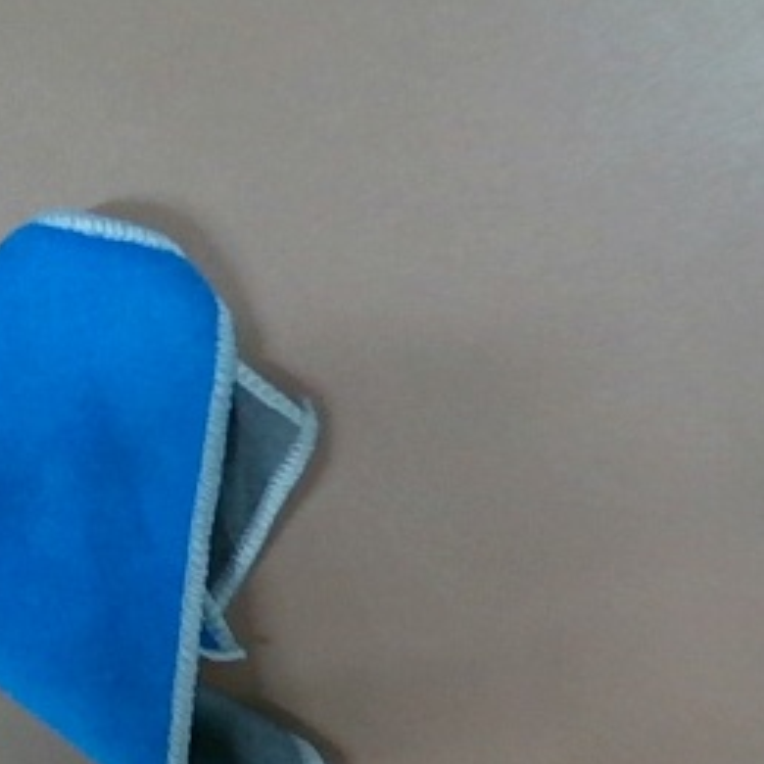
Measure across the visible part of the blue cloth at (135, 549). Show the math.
Physical span ≈ 12.6 cm
Edge pixels: (12, 696), (272, 389)
Apparent span = √((272 - 12)² + (696 - 389)²) = 402 px
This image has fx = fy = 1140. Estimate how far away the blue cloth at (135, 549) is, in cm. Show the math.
Depth = focal length · physical span / apparent span = 1140 · 12.6 / 402 = 35.7 cm
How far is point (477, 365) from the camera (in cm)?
34.0
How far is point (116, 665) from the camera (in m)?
0.348
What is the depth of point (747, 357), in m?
0.332
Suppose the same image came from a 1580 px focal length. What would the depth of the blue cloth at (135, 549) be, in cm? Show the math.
Depth = focal length · physical span / apparent span = 1580 · 12.6 / 402 = 49.5 cm
